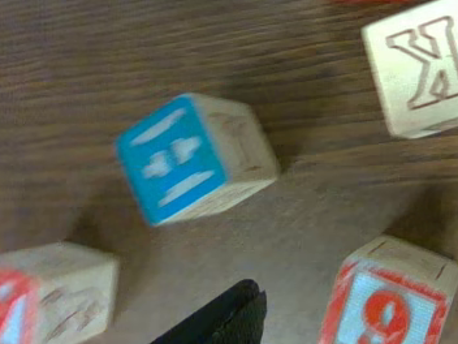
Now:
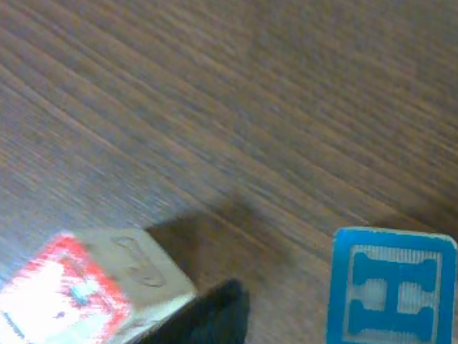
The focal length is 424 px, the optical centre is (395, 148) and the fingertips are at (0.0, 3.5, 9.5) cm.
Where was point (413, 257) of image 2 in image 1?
[170, 122]
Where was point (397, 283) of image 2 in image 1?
[170, 146]
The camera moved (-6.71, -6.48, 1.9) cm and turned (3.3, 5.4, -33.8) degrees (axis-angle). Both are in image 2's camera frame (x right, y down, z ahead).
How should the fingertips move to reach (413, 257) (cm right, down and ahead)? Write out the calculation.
In image 1: (170, 122)
Lens distortion: small
With the camera's turn undone = (170, 122) rotated by (-3.3, -5.4, 33.8) degrees = (170, 7)
Shift in y = 7 - 257 = -250 px
Pixels from centre = 7 - 148 = -141 px
Depth = (focal length × move down - pixels from centre × move ahead) / shift = (424 × (-6.48) - (-141) × 1.9) / (-250) = (-2747.52 - (-267.9)) / (-250) = -2479.62 / (-250) = 9.9 cm
Right of the camera = (x - centre x) × depth / focal length = (413 - 395) × 9.9 / 424 = 0.4 cm
Down from the camera = (y - centre y) × depth / focal length = (257 - 148) × 9.9 / 424 = 2.5 cm
Offset = (right, down, depth) - fingertips = (0.4, 2.5, 9.9) - (0.0, 3.5, 9.5) = (0.4, -1.0, 0.4) cm
Would closing now pinch that exact spot? maybe
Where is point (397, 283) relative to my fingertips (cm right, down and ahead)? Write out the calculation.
In image 1: (170, 146)
Lens distortion: small
With the camera's turn undone = (170, 146) rotated by (-3.3, -5.4, 33.8) degrees = (155, 27)
Shift in y = 27 - 283 = -256 px
Pixels from centre = 27 - 148 = -121 px
Depth = (focal length × move down - pixels from centre × move ahead) / shift = (424 × (-6.48) - (-121) × 1.9) / (-256) = (-2747.52 - (-229.9)) / (-256) = -2517.62 / (-256) = 9.8 cm
Right of the camera = (x - centre x) × depth / focal length = (397 - 395) × 9.8 / 424 = 0.0 cm
Down from the camera = (y - centre y) × depth / focal length = (283 - 148) × 9.8 / 424 = 3.1 cm
Offset = (right, down, depth) - fingertips = (0.0, 3.1, 9.8) - (0.0, 3.5, 9.5) = (0.0, -0.4, 0.3) cm
Would closing now pinch that exact spot? yes
